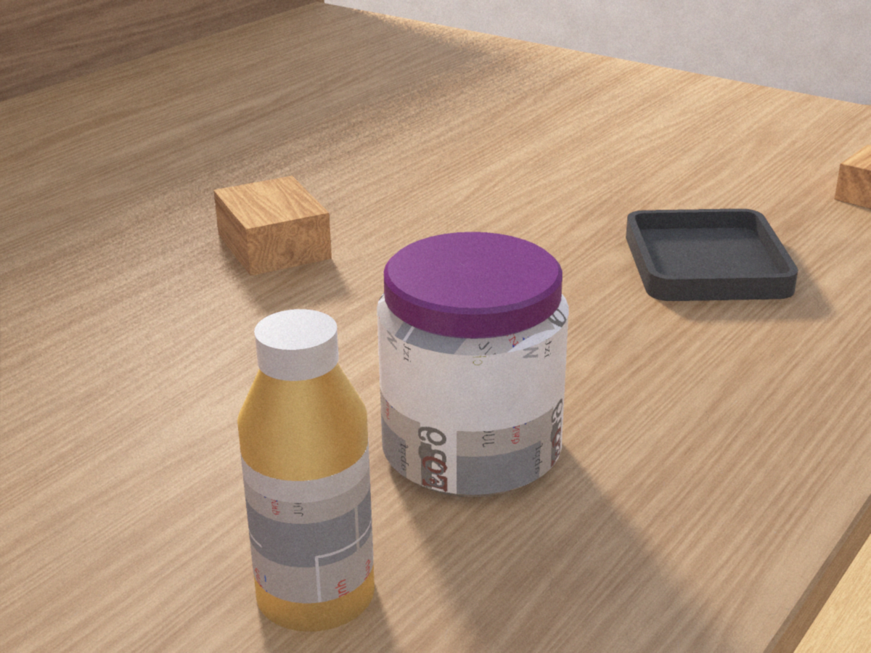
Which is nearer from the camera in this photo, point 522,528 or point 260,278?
point 522,528

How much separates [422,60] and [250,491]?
76.3cm

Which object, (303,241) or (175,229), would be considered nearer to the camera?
(303,241)

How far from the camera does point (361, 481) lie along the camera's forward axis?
0.458 m

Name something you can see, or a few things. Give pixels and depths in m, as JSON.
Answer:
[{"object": "bottle", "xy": [306, 477], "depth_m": 0.441}, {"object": "tray", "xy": [709, 255], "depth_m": 0.765}]

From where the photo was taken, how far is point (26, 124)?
3.280 feet

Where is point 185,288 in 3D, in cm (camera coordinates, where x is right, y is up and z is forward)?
(-15.4, 2.3, 73.8)

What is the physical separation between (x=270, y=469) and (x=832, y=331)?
0.379 meters

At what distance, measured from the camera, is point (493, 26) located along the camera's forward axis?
12.305 ft

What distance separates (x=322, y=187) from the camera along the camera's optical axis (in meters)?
0.876

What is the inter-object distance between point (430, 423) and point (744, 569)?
14.8 cm

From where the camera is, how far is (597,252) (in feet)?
2.548

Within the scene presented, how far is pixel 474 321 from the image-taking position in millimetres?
505

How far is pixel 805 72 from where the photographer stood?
12.178 feet

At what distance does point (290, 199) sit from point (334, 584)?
0.362m

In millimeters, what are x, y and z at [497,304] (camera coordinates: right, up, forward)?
(26, 9, 506)

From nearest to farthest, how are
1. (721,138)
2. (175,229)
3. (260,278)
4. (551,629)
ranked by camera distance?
(551,629) < (260,278) < (175,229) < (721,138)

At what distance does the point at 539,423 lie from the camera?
0.540 metres
